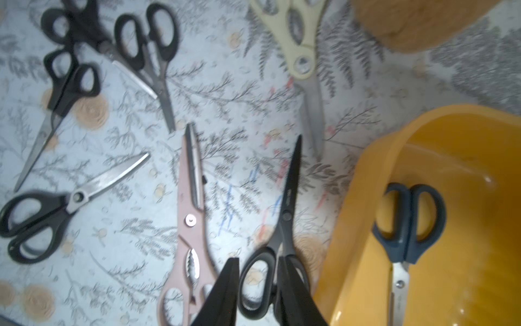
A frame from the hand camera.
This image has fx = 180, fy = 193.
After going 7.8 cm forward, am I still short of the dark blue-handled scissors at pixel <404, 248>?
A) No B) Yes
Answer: A
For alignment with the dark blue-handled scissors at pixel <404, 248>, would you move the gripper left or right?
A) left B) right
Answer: B
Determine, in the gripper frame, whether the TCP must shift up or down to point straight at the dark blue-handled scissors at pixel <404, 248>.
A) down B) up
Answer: A
